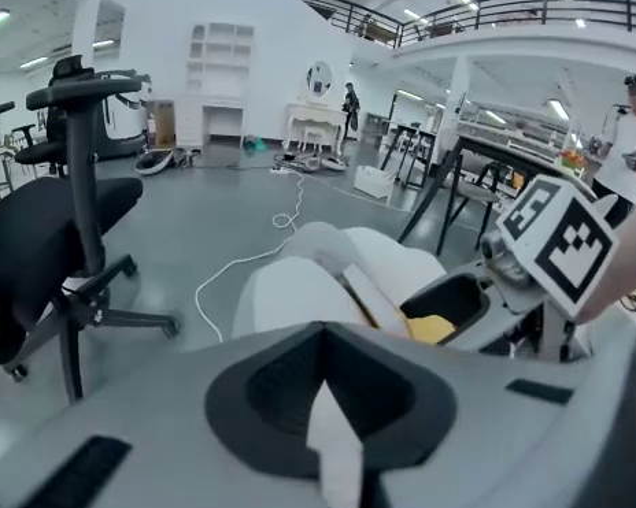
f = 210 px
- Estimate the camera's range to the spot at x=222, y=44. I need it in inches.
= 75.0
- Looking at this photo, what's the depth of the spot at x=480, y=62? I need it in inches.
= 88.8
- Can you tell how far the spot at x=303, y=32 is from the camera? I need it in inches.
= 84.0
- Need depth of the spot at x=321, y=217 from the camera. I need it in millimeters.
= 1384
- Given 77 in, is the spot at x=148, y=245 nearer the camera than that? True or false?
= True
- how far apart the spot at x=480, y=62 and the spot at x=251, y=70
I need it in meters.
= 4.325
